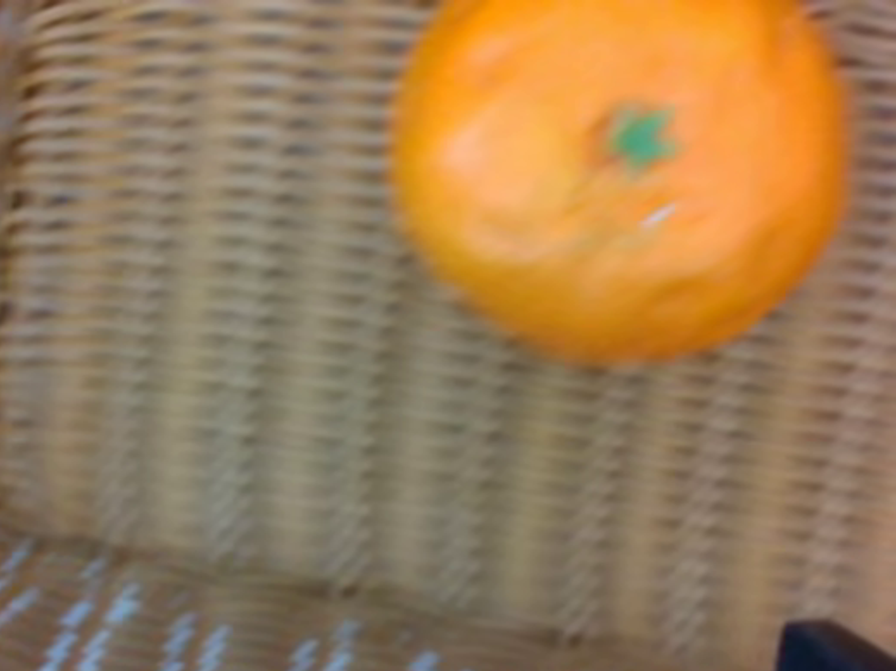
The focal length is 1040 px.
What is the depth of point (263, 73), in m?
0.209
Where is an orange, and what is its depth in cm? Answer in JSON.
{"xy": [622, 171], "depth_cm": 15.2}
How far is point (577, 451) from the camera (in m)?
0.209
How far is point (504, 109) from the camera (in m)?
0.158
